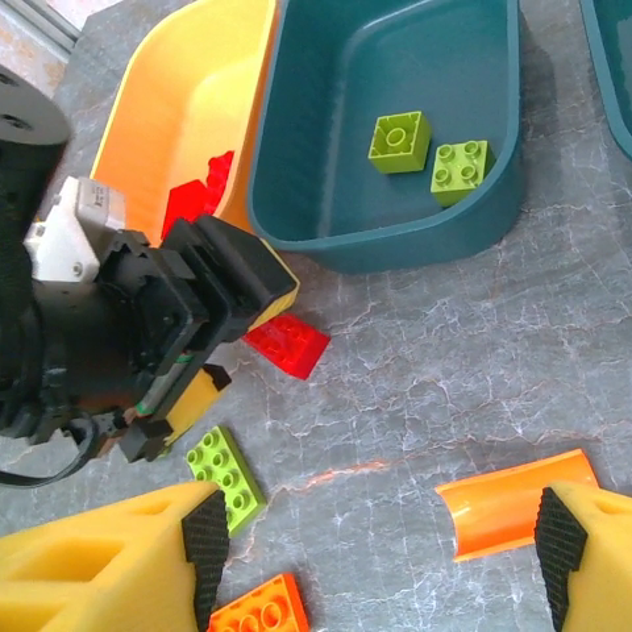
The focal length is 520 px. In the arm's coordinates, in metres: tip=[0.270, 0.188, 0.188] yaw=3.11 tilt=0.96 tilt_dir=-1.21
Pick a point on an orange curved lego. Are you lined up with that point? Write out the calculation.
Orange curved lego: pixel (493, 506)
Spot straight below the gripper: (562, 520)
Offset right in the image ≈ -0.023 m
Offset up in the image ≈ 0.005 m
Image right, in the arm's axes = (cos(yaw), sin(yaw)) = (cos(3.11), sin(3.11)) = (-1.000, 0.032)
Image up, in the arm's axes = (-sin(yaw), cos(yaw)) = (-0.032, -1.000)
Move = offset right × image right + offset up × image up = -0.023 × (-1.000, 0.032) + 0.005 × (-0.032, -1.000) = (0.023, -0.006) m
Target = tip + move = (0.270, 0.188) + (0.023, -0.006) = (0.293, 0.182) m
Distance to move = √(0.023² + (-0.006)²) = 0.024 m
Lined up (within 0.02 m)? 0.024 ≥ 0.02, so no
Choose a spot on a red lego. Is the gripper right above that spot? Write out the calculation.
Red lego: pixel (292, 345)
Spot straight below the gripper: (562, 520)
Offset right in the image ≈ -0.142 m
Offset up in the image ≈ 0.101 m
Image right, in the arm's axes = (cos(yaw), sin(yaw)) = (cos(3.11), sin(3.11)) = (-1.000, 0.032)
Image up, in the arm's axes = (-sin(yaw), cos(yaw)) = (-0.032, -1.000)
Move = offset right × image right + offset up × image up = -0.142 × (-1.000, 0.032) + 0.101 × (-0.032, -1.000) = (0.139, -0.106) m
Target = tip + move = (0.270, 0.188) + (0.139, -0.106) = (0.409, 0.082) m
Distance to move = √(0.139² + (-0.106)²) = 0.175 m
Lined up (within 0.02 m)? 0.175 ≥ 0.02, so no
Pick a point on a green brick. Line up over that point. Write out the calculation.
Green brick: pixel (217, 461)
Spot straight below the gripper: (562, 520)
Offset right in the image ≈ -0.205 m
Offset up in the image ≈ 0.037 m
Image right, in the arm's axes = (cos(yaw), sin(yaw)) = (cos(3.11), sin(3.11)) = (-1.000, 0.032)
Image up, in the arm's axes = (-sin(yaw), cos(yaw)) = (-0.032, -1.000)
Move = offset right × image right + offset up × image up = -0.205 × (-1.000, 0.032) + 0.037 × (-0.032, -1.000) = (0.204, -0.044) m
Target = tip + move = (0.270, 0.188) + (0.204, -0.044) = (0.474, 0.144) m
Distance to move = √(0.204² + (-0.044)²) = 0.209 m
Lined up before the move (within 0.02 m)? 0.209 ≥ 0.02, so no
